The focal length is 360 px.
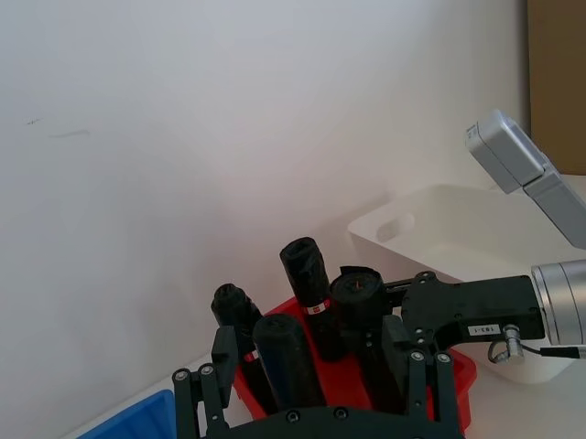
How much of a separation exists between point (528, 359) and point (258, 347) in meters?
0.252

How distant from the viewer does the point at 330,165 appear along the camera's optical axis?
59.1 centimetres

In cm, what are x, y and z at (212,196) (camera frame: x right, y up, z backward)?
(-11.5, 2.6, -50.7)

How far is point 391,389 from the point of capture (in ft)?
1.050

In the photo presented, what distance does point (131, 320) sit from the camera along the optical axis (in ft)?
1.583

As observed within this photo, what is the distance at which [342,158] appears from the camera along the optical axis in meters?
0.600

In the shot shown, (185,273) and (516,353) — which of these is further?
(185,273)

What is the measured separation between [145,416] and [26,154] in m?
0.315

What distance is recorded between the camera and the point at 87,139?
42.3 centimetres

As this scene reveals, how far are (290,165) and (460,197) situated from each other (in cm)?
26.9

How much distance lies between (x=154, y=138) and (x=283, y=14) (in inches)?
9.99

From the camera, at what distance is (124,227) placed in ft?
1.503

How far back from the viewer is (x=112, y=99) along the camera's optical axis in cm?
42.8

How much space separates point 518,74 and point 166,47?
74.0 cm

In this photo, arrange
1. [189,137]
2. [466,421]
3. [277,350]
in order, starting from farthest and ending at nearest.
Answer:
[189,137], [466,421], [277,350]

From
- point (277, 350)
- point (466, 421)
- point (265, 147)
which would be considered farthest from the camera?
point (265, 147)

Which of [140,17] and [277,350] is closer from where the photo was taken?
[277,350]

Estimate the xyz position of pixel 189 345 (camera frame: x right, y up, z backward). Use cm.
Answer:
(-15.5, -19.2, -52.9)

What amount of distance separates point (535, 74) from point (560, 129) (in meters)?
0.128

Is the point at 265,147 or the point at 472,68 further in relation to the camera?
the point at 472,68

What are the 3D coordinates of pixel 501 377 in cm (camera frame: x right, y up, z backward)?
(21.3, -16.8, -36.9)

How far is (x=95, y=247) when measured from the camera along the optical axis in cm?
44.6

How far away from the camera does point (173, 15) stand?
1.452 feet
